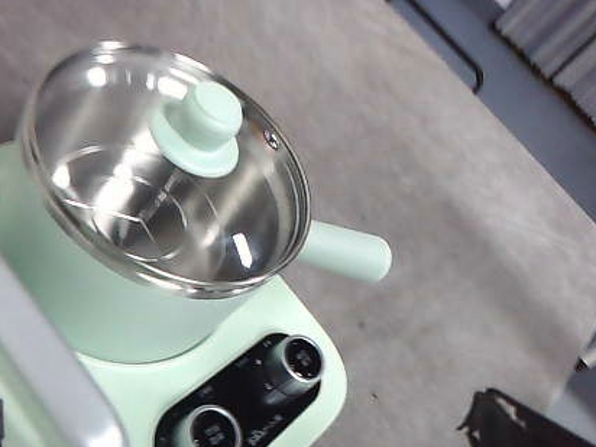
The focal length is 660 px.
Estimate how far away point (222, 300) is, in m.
0.32
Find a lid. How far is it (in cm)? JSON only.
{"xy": [230, 207], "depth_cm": 37.7}
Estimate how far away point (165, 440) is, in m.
0.35
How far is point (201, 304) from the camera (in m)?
0.32
